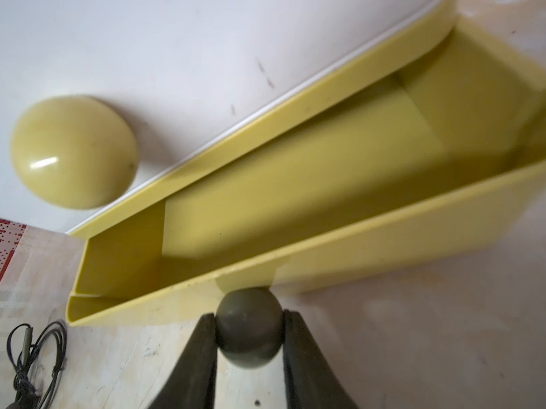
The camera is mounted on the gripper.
<question>I'm about to grab the round grey knob at (249, 313). How wide is it? In cm, please.</question>
<answer>approximately 2.5 cm</answer>
<question>How distant is the yellow knob at (73, 142) from the round grey knob at (249, 313)? In cm, please.</question>
<answer>approximately 7.6 cm</answer>
<question>Can you tell how far the pulled-out mustard plastic bottom tier at (421, 139) is from the camera? In cm, please.</question>
<answer>approximately 11.1 cm</answer>
